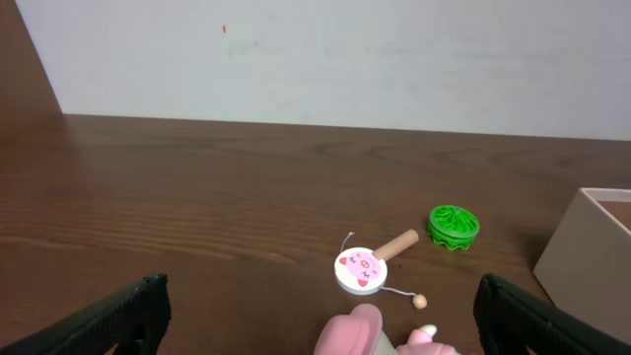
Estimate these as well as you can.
Can the hand, opened 10 centimeters, get around the green disc?
[A] No
[B] Yes
[B]
Camera-to-green disc range?
[A] 21.3 centimeters
[B] 34.0 centimeters
[B]
Guess how far the pink toy at pixel (x=351, y=336) is from the lens.
[A] 11.8 centimeters
[B] 20.1 centimeters
[B]
